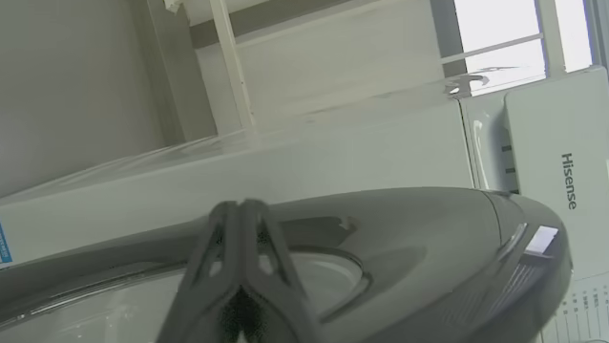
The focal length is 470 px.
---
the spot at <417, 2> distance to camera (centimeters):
140.2
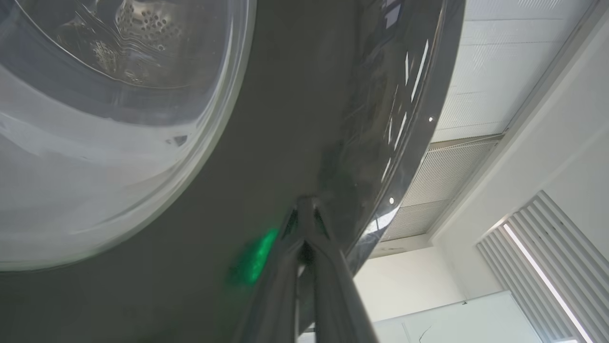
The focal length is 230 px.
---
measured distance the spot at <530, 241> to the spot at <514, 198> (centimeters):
38.0
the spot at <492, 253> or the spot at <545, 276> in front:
spot at <545, 276>
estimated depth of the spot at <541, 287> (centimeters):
181.0
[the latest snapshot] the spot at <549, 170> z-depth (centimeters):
175.6
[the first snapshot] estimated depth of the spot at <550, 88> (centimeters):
43.9
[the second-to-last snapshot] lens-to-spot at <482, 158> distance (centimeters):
45.8
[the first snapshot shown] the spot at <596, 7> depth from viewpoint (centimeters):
137.0
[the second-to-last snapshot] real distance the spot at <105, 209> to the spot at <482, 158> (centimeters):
38.8
